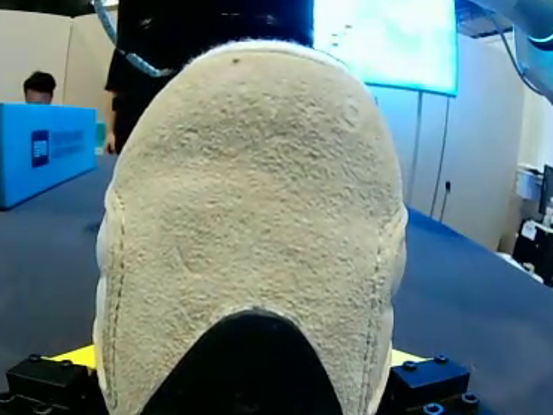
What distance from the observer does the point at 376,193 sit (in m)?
0.07

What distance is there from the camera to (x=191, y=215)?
0.06 metres

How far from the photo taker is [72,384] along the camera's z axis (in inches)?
2.41

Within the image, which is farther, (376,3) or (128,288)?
(376,3)

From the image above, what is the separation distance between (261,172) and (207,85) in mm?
21

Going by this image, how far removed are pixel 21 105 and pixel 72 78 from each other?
250.9cm

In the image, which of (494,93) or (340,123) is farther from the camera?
(494,93)

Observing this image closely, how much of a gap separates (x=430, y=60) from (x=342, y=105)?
1.70m

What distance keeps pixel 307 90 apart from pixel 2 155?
41.0 centimetres

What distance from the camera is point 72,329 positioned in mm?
136

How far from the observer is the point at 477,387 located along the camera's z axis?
0.12 metres

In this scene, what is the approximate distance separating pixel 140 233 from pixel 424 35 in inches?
70.13

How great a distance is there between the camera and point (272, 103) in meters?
0.06

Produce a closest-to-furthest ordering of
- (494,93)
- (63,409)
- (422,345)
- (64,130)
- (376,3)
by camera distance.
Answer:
(63,409) → (422,345) → (64,130) → (376,3) → (494,93)

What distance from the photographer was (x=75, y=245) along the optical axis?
0.24m

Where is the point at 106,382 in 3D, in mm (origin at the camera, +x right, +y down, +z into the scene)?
(-40, 43, 60)

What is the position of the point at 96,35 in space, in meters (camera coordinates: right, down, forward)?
(-1.474, -1.499, 2.063)

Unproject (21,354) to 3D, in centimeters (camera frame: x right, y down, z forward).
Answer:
(-12.4, 7.2, 10.4)

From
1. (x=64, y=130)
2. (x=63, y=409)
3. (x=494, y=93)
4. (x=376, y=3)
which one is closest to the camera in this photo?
(x=63, y=409)

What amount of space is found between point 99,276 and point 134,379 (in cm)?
17.0

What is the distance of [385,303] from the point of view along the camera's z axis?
7.0cm

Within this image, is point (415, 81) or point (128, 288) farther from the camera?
point (415, 81)

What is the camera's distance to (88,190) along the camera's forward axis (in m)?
0.43
